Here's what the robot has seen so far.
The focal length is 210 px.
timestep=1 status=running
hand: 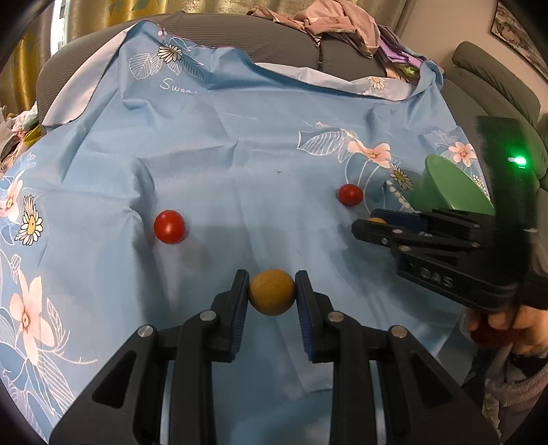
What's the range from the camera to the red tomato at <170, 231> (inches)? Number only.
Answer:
5.9
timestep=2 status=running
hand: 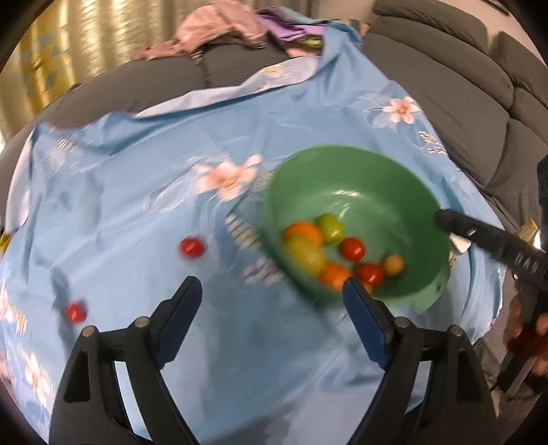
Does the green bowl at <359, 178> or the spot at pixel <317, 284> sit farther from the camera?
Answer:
green bowl at <359, 178>
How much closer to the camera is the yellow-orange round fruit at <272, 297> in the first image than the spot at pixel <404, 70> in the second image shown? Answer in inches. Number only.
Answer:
14.2
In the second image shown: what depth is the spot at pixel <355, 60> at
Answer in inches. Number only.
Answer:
19.6
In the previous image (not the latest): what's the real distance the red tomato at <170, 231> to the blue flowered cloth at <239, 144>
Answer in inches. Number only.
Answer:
4.8
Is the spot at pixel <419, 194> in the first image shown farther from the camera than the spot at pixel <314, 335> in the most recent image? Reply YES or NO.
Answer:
YES
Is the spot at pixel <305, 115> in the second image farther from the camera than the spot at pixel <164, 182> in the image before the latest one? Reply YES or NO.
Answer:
YES
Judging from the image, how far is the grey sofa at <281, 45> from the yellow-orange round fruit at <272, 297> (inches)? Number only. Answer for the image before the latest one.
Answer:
22.0
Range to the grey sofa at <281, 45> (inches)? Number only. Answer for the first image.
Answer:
15.1
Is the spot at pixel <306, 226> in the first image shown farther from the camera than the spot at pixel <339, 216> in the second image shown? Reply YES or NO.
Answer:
NO
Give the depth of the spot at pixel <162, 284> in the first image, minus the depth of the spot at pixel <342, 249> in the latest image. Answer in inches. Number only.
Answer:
-3.4
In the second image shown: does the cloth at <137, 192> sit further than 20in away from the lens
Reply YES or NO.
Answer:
NO
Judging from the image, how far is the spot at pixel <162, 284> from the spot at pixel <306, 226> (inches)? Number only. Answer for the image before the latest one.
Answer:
5.6
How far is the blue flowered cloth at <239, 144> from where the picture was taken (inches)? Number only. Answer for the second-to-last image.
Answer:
8.6
